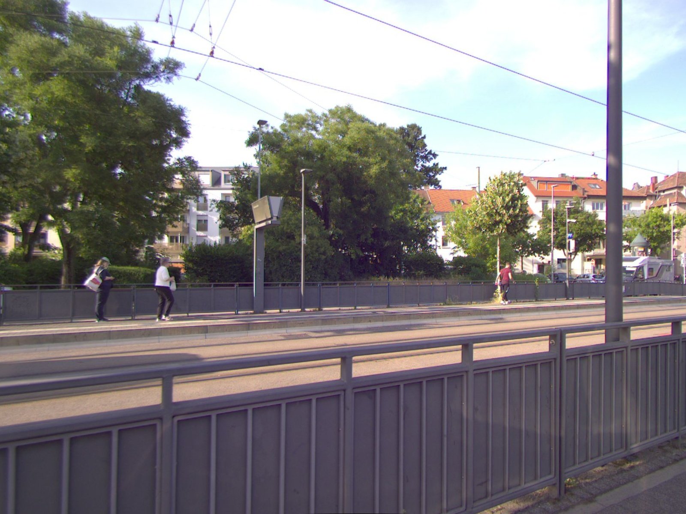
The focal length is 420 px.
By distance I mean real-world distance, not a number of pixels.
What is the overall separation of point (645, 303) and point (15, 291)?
78.1 feet

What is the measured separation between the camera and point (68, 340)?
8.85m

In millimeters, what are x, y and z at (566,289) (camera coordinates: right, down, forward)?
(11478, 1590, 21209)

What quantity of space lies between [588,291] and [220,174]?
2085 inches

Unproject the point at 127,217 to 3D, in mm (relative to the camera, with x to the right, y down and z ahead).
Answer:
(-11223, -1957, 22469)

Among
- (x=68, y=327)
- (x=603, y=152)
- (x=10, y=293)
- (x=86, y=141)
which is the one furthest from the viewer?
(x=86, y=141)

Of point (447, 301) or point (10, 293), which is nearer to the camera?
point (10, 293)

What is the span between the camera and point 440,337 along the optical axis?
382 inches

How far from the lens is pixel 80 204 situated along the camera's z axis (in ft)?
55.6

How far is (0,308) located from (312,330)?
25.0 ft

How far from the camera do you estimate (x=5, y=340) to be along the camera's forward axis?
8476 millimetres

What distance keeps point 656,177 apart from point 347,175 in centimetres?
7256

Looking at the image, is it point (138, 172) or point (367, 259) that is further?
point (367, 259)

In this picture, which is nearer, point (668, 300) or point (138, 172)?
point (138, 172)

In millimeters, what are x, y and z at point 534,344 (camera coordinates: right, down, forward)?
(4035, 1777, 8713)

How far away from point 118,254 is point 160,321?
899 inches

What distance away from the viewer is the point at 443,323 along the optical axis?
1202 centimetres

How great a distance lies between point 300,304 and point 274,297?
35.8 inches

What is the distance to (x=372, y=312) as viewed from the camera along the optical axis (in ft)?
40.7

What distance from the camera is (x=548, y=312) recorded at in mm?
15403

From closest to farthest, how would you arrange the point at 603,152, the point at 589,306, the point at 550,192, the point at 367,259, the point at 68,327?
1. the point at 603,152
2. the point at 68,327
3. the point at 589,306
4. the point at 367,259
5. the point at 550,192

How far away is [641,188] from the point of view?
231ft

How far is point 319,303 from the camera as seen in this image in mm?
14665
